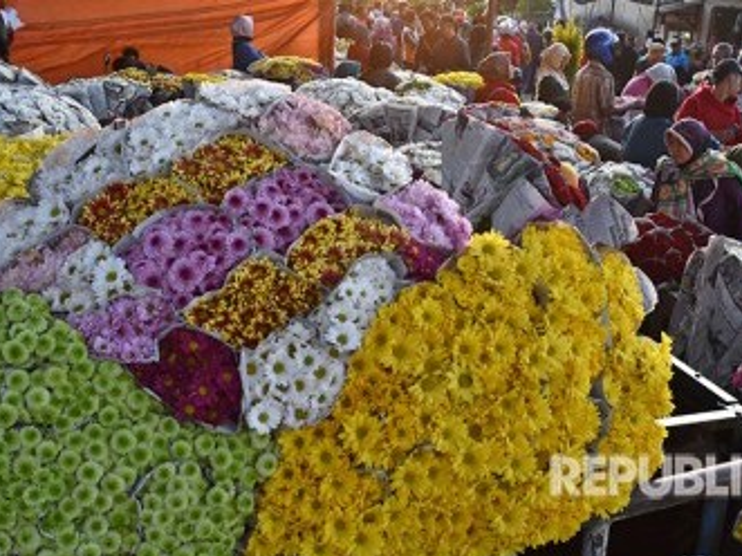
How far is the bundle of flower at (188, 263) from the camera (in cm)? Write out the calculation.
Endpoints: (221, 209), (149, 287)
True span ≈ 23.1 cm
Apparent span = √((221 − 149)² + (287 − 209)²) = 106 px
Focal length ≈ 920 px
Distance = focal length × true span ÷ apparent span = 920 × 23.1 ÷ 106 = 200.5 cm
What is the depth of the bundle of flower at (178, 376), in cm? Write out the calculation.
Endpoints: (129, 370), (239, 370)
True span ≈ 23.3 cm
Apparent span = 239 − 129 = 110 px
Distance = focal length × true span ÷ apparent span = 920 × 23.3 ÷ 110 = 194.9 cm
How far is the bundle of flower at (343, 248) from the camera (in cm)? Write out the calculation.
Endpoints: (294, 272), (391, 222)
True span ≈ 24.3 cm
Apparent span = √((391 − 294)² + (272 − 222)²) = 109 px
Distance = focal length × true span ÷ apparent span = 920 × 24.3 ÷ 109 = 205.1 cm
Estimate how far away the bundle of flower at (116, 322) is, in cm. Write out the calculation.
Endpoints: (67, 319), (176, 319)
True span ≈ 22.8 cm
Apparent span = 176 − 67 = 109 px
Distance = focal length × true span ÷ apparent span = 920 × 22.8 ÷ 109 = 192.4 cm
